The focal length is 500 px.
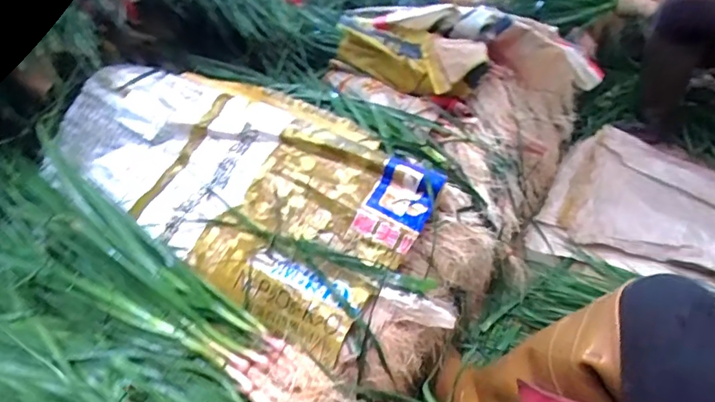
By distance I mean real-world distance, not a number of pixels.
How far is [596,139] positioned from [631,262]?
1.814 feet

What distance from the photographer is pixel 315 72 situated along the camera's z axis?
113.1cm

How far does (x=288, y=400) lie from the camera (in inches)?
24.02

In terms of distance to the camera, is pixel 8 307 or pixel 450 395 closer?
pixel 8 307

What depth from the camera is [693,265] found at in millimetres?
1070

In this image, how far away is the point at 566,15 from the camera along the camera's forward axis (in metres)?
1.59

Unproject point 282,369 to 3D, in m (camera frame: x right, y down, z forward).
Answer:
(-0.095, 0.214, 0.630)

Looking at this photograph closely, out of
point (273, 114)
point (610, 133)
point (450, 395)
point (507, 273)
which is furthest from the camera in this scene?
point (610, 133)

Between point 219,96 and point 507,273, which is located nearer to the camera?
point 219,96

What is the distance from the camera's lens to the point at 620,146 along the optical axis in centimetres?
152.6

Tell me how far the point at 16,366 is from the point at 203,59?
0.64 meters

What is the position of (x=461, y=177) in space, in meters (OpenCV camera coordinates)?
(0.196, -0.043, 0.935)

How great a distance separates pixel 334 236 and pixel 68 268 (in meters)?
0.38

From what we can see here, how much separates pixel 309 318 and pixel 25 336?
337 mm

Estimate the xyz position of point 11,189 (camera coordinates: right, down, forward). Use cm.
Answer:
(-51.2, -1.8, 73.4)

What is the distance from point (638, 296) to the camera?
467 millimetres

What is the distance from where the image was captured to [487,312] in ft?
3.28

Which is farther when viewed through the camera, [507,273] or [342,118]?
[507,273]

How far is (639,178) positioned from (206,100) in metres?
1.19

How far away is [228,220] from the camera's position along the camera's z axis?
733mm

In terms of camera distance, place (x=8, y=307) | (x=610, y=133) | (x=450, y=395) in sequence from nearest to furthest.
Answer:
(x=8, y=307) → (x=450, y=395) → (x=610, y=133)

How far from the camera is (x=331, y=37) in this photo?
1.12m

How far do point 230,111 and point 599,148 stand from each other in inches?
45.64
